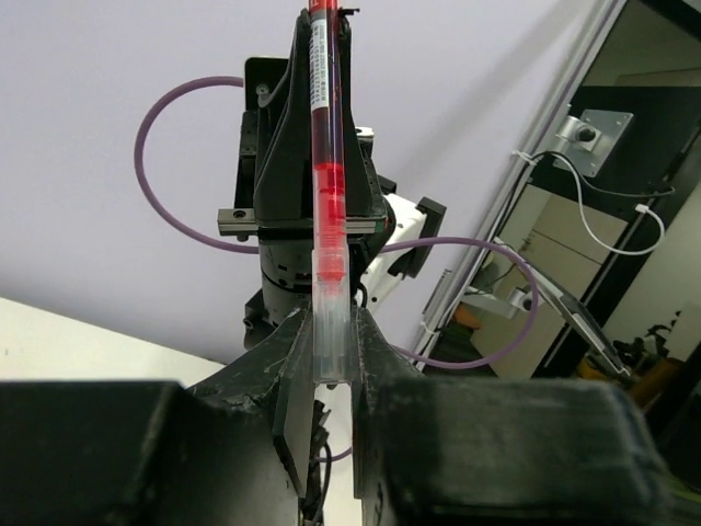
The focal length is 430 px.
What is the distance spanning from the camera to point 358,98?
2.247ft

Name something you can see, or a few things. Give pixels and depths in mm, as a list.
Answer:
- red pen [326, 186]: 129 mm

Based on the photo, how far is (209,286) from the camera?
0.77m

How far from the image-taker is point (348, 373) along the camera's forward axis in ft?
0.41

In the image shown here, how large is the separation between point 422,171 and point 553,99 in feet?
0.80

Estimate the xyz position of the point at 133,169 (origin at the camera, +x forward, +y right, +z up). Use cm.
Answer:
(68.8, -35.0, 15.7)

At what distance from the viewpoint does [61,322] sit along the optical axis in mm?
697

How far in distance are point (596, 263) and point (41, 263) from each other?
3557mm

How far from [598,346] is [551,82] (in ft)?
1.45

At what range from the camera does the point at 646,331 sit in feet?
11.84

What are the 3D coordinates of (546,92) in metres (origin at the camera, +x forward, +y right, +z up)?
(0.717, 0.328, 0.293)

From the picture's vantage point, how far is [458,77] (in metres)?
0.69

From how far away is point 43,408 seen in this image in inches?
1.28

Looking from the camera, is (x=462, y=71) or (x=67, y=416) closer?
(x=67, y=416)

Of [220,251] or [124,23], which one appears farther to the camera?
[220,251]

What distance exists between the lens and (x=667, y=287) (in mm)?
3549

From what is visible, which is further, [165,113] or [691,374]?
[691,374]

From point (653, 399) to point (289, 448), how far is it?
416.1cm
